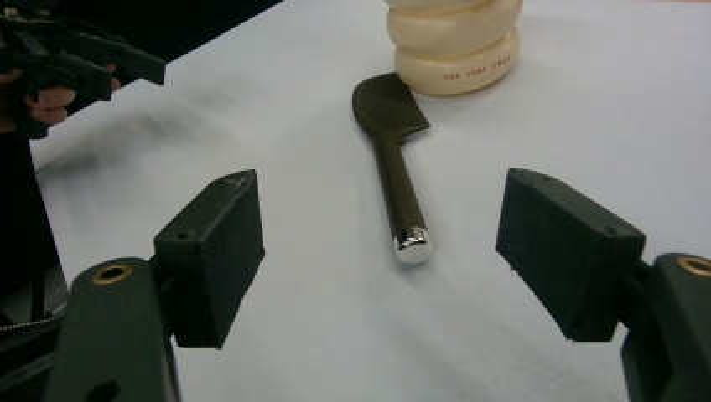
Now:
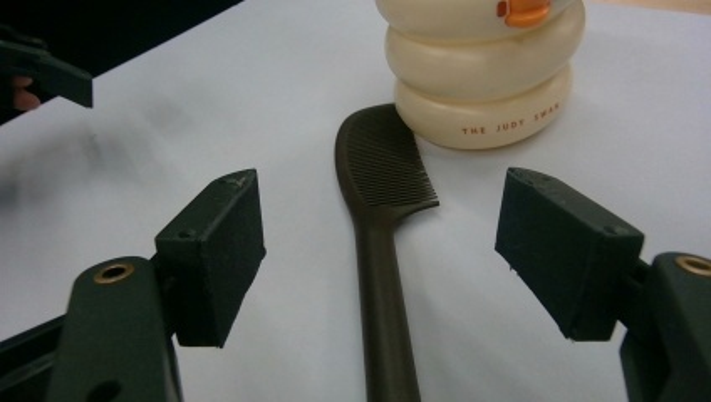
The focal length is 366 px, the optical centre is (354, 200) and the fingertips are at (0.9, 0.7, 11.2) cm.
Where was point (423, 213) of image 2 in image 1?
[419, 134]
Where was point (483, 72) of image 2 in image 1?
[455, 33]
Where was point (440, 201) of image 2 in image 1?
[431, 125]
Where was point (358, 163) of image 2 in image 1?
[370, 108]
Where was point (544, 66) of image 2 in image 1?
[497, 27]
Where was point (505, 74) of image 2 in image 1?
[470, 33]
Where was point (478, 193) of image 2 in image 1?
[458, 120]
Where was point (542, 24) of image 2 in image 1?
out of view
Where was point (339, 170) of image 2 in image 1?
[356, 115]
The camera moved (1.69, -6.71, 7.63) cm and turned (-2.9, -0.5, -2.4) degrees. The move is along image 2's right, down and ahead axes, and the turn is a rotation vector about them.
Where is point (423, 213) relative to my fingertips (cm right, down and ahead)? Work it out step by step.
Same point in image 1: (419, 134)
Lens distortion: small
With the camera's turn undone = (419, 134) rotated by (2.9, 0.5, 2.4) degrees = (426, 117)
Disparity in y = 117 - 213 = -96 px
Pixels from centre = 117 - 200 = -83 px
Depth = (focal length * move down - pixels from centre * move ahead) / disparity = (366 * (-6.71) - (-83) * 7.63) / (-96) = (-2455.86 - (-633.29)) / (-96) = -1822.57 / (-96) = 19.0 cm
Right of the camera = (x - centre x) * depth / focal length = (423 - 354) * 19.0 / 366 = 3.6 cm
Down from the camera = (y - centre y) * depth / focal length = (213 - 200) * 19.0 / 366 = 0.7 cm
Offset = (right, down, depth) - fingertips = (3.6, 0.7, 19.0) - (0.9, 0.7, 11.2) = (2.7, 0.0, 7.8) cm
Between the fingers? no
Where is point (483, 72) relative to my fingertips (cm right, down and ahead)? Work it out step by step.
Same point in image 1: (455, 33)
Lens distortion: small
With the camera's turn undone = (455, 33) rotated by (2.9, 0.5, 2.4) degrees = (468, 14)
Disparity in y = 14 - 72 = -58 px
Pixels from centre = 14 - 200 = -186 px
Depth = (focal length * move down - pixels from centre * move ahead) / disparity = (366 * (-6.71) - (-186) * 7.63) / (-58) = (-2455.86 - (-1419.18)) / (-58) = -1036.68 / (-58) = 17.9 cm
Right of the camera = (x - centre x) * depth / focal length = (483 - 354) * 17.9 / 366 = 6.3 cm
Down from the camera = (y - centre y) * depth / focal length = (72 - 200) * 17.9 / 366 = -6.3 cm
Offset = (right, down, depth) - fingertips = (6.3, -6.3, 17.9) - (0.9, 0.7, 11.2) = (5.4, -7.0, 6.7) cm
Between the fingers? no
